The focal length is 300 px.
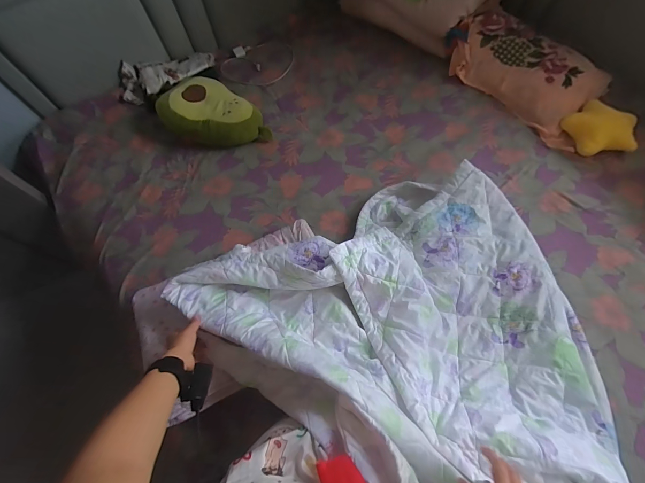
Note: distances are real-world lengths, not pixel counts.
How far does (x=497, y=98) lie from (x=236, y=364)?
122.7cm

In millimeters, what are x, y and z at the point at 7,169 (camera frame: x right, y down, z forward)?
(-940, -216, 897)

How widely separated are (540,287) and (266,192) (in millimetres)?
775

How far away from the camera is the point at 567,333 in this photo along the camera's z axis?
0.649 metres

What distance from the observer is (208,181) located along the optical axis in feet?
3.180

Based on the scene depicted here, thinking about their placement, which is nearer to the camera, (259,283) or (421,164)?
(259,283)

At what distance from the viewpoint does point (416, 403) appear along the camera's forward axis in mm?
556

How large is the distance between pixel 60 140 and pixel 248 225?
77.3cm

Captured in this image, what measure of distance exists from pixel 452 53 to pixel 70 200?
143.2cm

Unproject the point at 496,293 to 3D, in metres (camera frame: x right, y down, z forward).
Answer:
(0.418, 0.126, 0.725)

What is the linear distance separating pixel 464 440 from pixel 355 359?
9.07 inches

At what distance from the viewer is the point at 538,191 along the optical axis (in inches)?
36.73

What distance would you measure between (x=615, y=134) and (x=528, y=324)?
73.0cm

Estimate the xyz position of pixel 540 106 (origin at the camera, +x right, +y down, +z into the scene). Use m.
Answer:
(0.732, -0.455, 1.011)

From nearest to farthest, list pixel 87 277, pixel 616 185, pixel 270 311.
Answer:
pixel 270 311 → pixel 616 185 → pixel 87 277

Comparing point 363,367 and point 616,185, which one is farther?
point 616,185

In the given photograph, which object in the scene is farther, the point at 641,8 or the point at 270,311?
the point at 641,8

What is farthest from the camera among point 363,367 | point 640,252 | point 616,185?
point 616,185

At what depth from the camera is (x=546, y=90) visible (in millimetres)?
1010

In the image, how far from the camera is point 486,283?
0.736 metres

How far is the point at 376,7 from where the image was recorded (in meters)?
1.173

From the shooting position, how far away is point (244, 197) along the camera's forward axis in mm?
940

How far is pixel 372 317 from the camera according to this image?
2.250 feet
